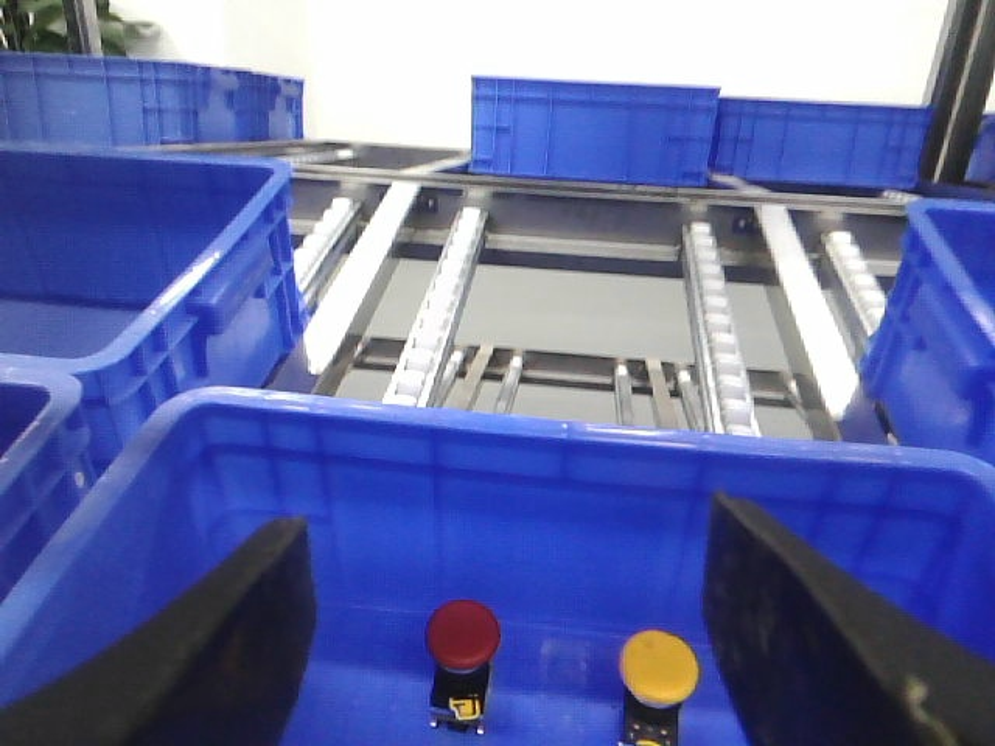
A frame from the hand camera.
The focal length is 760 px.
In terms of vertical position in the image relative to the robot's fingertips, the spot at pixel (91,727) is further down.
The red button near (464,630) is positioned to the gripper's left.
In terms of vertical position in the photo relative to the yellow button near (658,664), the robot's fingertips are further up.
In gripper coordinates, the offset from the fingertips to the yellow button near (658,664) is 7.8 cm right, 20.0 cm down and 19.7 cm forward.
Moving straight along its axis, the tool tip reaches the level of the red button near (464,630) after 21.6 cm.
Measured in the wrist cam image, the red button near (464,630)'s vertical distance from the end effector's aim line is 19.5 cm down.
